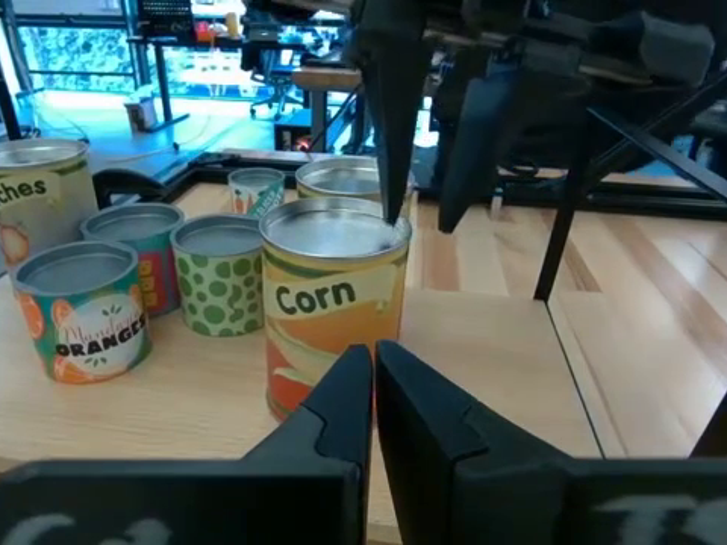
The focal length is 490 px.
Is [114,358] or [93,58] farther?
[93,58]

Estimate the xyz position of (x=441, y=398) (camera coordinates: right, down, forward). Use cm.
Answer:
(1.2, 2.0, 7.7)

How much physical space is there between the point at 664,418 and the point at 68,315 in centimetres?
36.5

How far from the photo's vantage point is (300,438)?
0.206 feet

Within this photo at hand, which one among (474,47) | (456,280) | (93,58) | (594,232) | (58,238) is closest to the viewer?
(474,47)

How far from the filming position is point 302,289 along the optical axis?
0.198 meters

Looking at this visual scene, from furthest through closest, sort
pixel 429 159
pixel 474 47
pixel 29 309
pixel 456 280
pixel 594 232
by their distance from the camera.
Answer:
1. pixel 429 159
2. pixel 594 232
3. pixel 456 280
4. pixel 29 309
5. pixel 474 47

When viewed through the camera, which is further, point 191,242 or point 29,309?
point 191,242

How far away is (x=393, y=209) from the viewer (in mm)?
217

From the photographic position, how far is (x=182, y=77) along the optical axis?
146.97 inches

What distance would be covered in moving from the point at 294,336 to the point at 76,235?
0.190 metres

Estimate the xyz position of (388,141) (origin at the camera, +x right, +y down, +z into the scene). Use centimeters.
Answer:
(1.0, -5.3, 20.1)

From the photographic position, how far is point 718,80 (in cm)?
58.5

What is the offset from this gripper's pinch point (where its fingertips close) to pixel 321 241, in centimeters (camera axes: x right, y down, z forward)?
(-1.9, -3.3, 9.4)

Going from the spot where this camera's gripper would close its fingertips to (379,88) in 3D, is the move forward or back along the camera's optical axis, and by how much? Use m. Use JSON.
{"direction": "forward", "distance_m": 0.080}

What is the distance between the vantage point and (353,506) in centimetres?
3.8

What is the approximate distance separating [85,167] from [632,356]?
16.46 inches

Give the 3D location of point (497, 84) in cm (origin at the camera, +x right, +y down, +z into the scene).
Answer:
(5.4, -7.6, 20.3)

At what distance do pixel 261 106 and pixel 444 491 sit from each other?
13.282ft

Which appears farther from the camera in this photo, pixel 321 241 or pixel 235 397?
pixel 235 397

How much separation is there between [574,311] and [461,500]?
0.424 m

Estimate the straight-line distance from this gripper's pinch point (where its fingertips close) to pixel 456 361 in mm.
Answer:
200

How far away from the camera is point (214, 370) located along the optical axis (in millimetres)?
276

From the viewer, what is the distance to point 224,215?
32.2 centimetres

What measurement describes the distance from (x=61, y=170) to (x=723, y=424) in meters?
0.339

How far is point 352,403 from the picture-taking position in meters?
0.074

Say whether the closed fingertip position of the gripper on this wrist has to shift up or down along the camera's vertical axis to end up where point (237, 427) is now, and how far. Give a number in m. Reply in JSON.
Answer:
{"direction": "down", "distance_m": 0.057}
